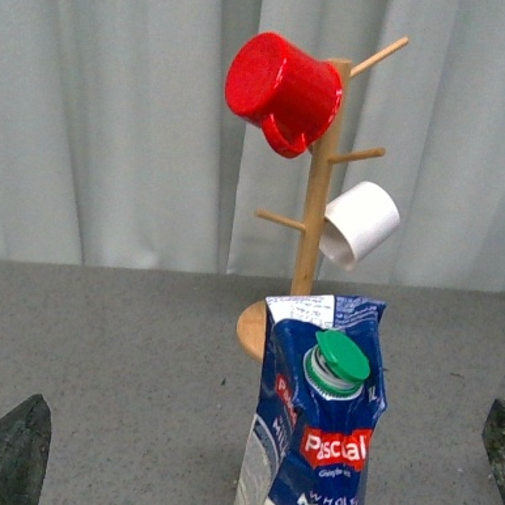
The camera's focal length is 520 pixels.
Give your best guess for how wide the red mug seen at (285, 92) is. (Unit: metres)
0.093 meters
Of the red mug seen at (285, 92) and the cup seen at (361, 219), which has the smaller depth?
the red mug
